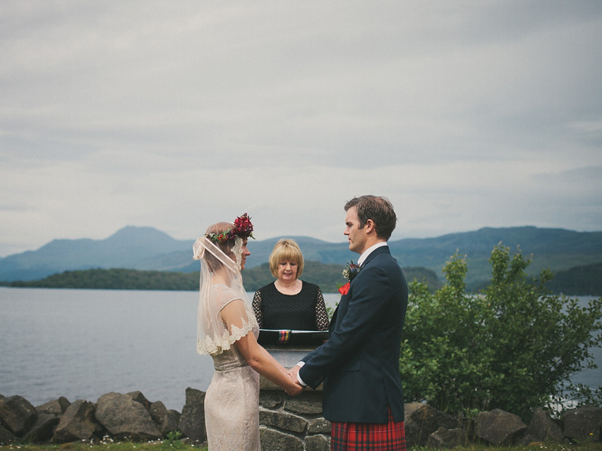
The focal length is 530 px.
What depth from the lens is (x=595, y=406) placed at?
8.06 metres

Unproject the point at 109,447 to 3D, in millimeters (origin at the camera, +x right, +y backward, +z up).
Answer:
(-2790, -7790, -3251)

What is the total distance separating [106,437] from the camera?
842 cm

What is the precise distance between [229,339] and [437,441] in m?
5.16

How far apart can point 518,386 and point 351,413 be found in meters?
6.67

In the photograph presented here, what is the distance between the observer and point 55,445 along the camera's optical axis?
26.7ft

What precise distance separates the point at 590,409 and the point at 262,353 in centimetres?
622

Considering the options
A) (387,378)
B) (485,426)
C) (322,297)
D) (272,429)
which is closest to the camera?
(387,378)

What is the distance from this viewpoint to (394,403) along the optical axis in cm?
331

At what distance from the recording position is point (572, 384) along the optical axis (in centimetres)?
918

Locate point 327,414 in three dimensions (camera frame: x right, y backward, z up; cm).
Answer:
(17, -343, -121)

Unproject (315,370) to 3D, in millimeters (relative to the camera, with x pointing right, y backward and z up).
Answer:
(97, -3486, -948)

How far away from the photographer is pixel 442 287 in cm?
952

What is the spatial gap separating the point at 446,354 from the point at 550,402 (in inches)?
77.7

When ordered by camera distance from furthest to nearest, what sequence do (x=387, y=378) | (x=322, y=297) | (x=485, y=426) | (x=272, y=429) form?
(x=485, y=426) → (x=322, y=297) → (x=272, y=429) → (x=387, y=378)

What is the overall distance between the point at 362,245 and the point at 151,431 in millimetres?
6556

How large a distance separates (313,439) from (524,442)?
414cm

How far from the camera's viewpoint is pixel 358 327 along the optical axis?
327 centimetres

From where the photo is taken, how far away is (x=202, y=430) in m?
8.44

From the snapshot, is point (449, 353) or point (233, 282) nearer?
point (233, 282)

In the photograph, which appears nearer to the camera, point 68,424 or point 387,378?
point 387,378

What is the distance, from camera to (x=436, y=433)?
25.3 ft

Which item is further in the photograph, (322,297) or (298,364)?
(322,297)
